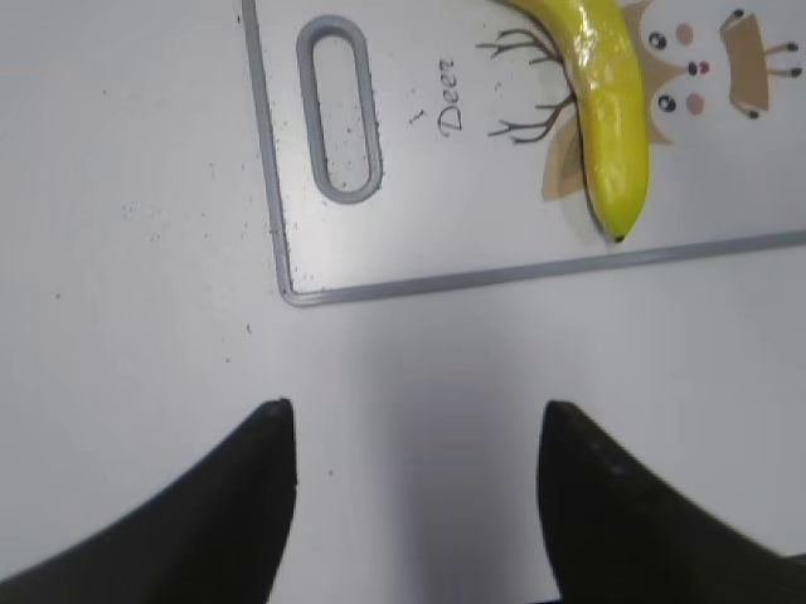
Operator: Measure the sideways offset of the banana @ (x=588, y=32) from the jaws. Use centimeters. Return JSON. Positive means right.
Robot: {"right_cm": 9.2}
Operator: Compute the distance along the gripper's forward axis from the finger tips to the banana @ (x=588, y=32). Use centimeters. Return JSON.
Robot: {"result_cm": 25.3}
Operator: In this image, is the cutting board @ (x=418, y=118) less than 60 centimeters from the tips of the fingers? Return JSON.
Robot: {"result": true}
